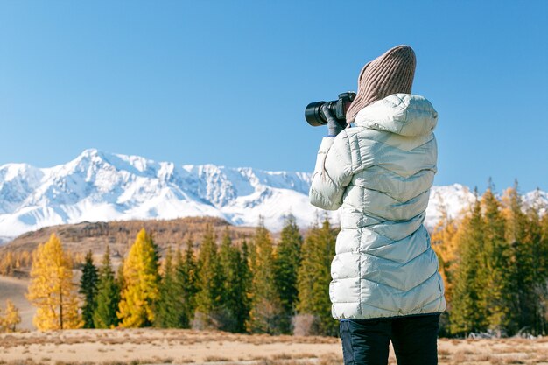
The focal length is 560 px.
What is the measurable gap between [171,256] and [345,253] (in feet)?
185

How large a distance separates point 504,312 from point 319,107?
41561 millimetres

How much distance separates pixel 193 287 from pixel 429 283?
51.8 m

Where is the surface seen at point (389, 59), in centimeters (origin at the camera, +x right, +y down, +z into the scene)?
(68, -73, 332)

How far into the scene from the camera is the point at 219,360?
1591 cm

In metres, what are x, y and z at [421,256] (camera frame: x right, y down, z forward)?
(0.83, 0.41, 3.12)

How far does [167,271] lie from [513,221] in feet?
104

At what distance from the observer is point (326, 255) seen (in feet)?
149

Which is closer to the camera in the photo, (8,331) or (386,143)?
(386,143)

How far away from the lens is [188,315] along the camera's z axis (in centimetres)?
5112

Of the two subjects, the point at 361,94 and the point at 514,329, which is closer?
the point at 361,94

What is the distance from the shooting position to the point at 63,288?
4866 centimetres

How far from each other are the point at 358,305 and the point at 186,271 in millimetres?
51625

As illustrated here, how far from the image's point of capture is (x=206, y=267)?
5219 cm

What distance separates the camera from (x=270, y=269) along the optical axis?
49.8 metres

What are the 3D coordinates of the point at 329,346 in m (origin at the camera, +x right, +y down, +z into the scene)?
(2.39, 7.04, 23.98)

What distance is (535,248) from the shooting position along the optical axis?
4325cm

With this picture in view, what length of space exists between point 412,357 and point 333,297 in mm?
571

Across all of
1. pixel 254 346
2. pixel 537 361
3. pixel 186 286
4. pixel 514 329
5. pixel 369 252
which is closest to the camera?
pixel 369 252

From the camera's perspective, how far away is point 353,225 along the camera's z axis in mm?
3094

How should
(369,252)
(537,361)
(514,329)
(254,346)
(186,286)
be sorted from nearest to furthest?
(369,252) < (537,361) < (254,346) < (514,329) < (186,286)

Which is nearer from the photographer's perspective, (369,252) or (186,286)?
(369,252)

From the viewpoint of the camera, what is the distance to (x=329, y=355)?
1605 centimetres
